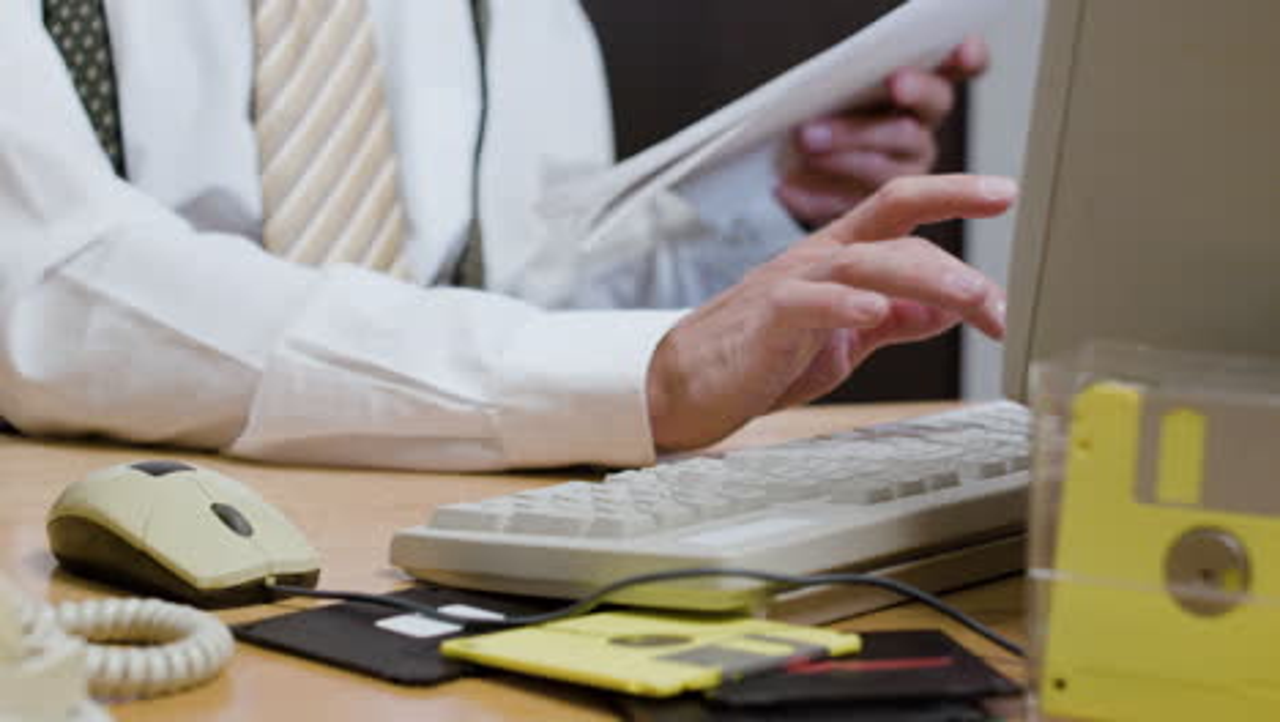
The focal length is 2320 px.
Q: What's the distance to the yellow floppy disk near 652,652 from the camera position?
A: 27.0 in
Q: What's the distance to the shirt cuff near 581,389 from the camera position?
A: 43.2 in
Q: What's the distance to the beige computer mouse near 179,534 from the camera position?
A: 30.9 in
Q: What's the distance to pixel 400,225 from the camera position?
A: 59.5 in
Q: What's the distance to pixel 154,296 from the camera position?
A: 47.1 in
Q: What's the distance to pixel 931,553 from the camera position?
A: 31.8 in
